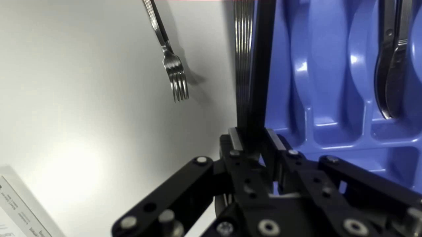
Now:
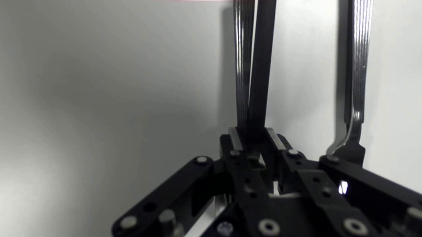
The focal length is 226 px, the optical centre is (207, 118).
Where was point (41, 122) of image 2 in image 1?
[20, 68]
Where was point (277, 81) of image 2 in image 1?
[120, 23]
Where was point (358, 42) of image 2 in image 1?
out of view
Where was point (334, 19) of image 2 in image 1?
out of view
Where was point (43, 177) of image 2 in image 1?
[30, 101]
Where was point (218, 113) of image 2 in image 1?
[98, 47]
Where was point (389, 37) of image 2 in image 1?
out of view
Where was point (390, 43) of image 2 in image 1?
out of view
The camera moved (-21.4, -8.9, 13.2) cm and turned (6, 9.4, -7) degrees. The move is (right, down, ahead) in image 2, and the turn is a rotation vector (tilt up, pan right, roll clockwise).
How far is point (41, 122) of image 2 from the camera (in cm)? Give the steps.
Same point in image 1: (20, 68)
Lens distortion: small
Without the rotation = (20, 68) rotated by (-6, -9.4, 7) degrees = (-39, 58)
Parallax in x = -39 - 41 = -80 px
Pixels from centre = -39 - 207 = -246 px
Depth = (focal length × move right - pixels from centre × move ahead) / parallax = (226 × (-21.4) - (-246) × 13.2) / (-80) = (-4836.4 - (-3247.2)) / (-80) = -1589.2 / (-80) = 19.9 cm
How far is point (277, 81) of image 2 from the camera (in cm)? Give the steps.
Same point in image 1: (120, 23)
Lens distortion: small
Without the rotation = (120, 23) rotated by (-6, -9.4, 7) degrees = (91, 31)
Parallax in x = 91 - 277 = -186 px
Pixels from centre = 91 - 207 = -116 px
Depth = (focal length × move right - pixels from centre × move ahead) / parallax = (226 × (-21.4) - (-116) × 13.2) / (-186) = (-4836.4 - (-1531.2)) / (-186) = -3305.2 / (-186) = 17.8 cm
